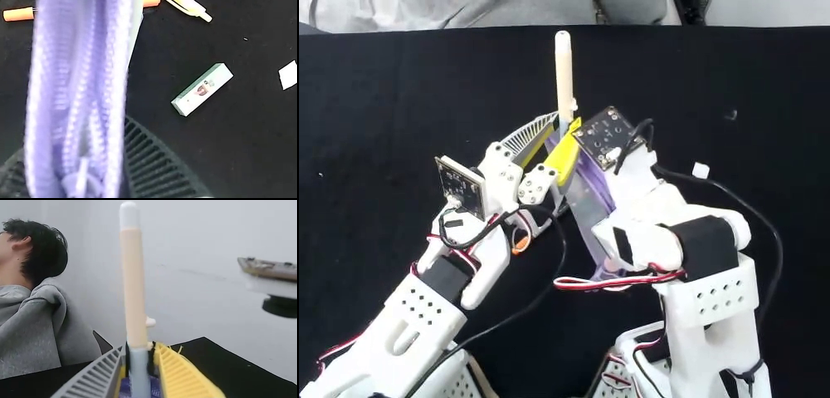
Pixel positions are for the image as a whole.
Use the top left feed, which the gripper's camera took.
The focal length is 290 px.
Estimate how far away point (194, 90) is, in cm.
27.6
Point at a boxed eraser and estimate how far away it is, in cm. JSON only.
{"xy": [202, 89], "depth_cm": 27.6}
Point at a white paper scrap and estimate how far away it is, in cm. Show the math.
Location: (290, 73)
Endpoints: (283, 67), (294, 84)
Apparent size = sqrt((294 - 283)**2 + (84 - 67)**2) = 20 px
True size ~ 2.0 cm
Distance from the camera = focal length * true size / apparent size = 290 * 2.0 / 20 = 29.0 cm
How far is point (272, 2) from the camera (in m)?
0.292
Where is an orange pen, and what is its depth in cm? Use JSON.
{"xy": [18, 14], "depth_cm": 26.8}
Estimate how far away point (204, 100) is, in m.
0.277
